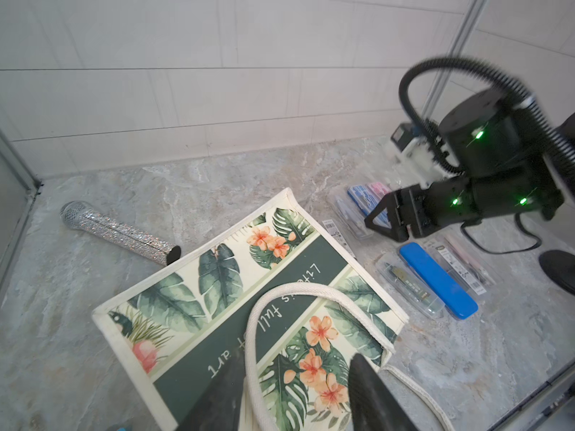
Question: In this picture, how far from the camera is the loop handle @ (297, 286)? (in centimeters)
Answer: 31.3 cm

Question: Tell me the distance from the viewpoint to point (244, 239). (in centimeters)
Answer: 33.7 cm

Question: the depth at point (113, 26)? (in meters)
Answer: 0.467 m

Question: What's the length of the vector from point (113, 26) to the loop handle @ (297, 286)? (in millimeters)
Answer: 550 mm

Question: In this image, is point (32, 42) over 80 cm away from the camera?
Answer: nope

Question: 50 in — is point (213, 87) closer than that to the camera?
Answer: yep

